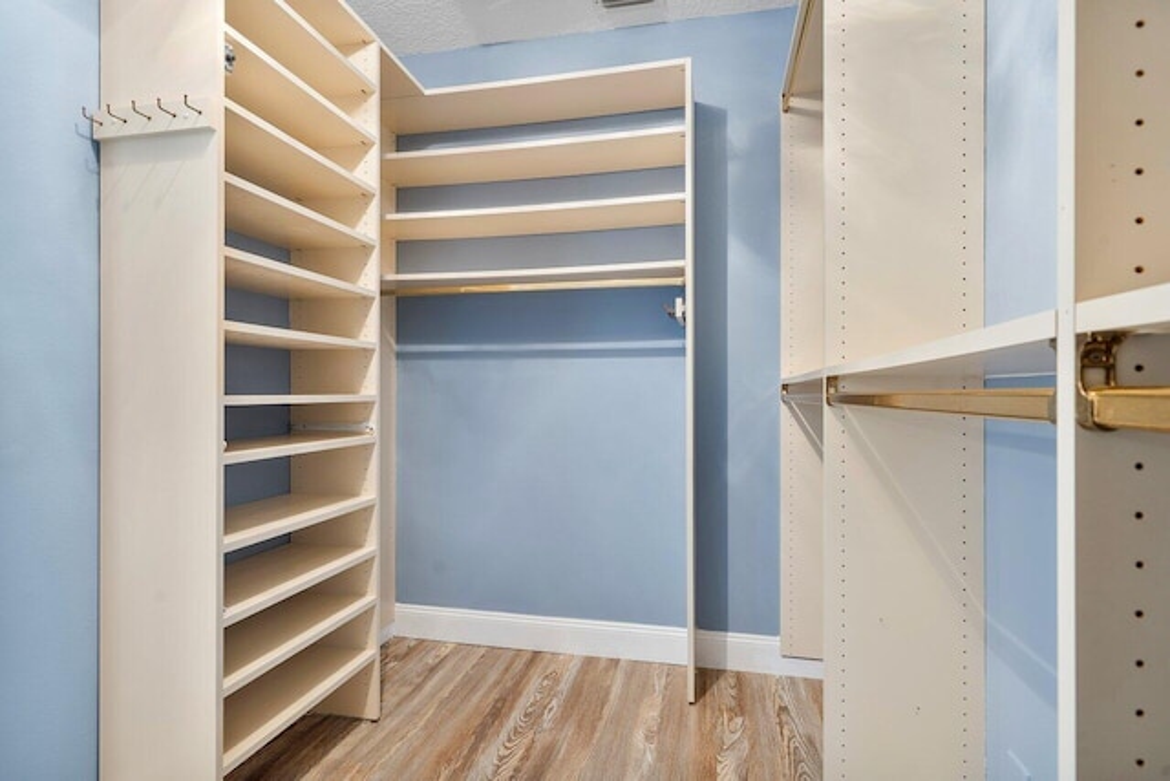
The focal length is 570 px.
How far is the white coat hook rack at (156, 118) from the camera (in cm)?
131.2
